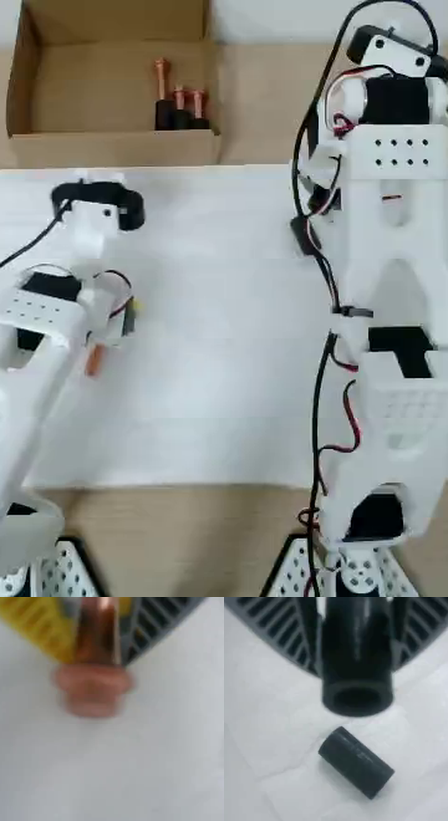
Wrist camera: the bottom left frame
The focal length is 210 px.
The z-distance from the camera to the white sheet at (184, 765) is 13.8 cm.
The z-distance from the camera to the spot at pixel (48, 778) is 14.2 cm.
The z-distance from the camera to the spot at pixel (146, 750) is 13.7 cm.
The z-distance from the camera to the spot at pixel (155, 778) is 14.0 cm.
The z-distance from the camera to the spot at pixel (33, 723) is 13.6 cm.
The z-distance from the camera to the spot at pixel (133, 631) is 9.0 cm.
The spot at pixel (146, 750) and the white sheet at (184, 765) sit about 2.6 cm from each other.
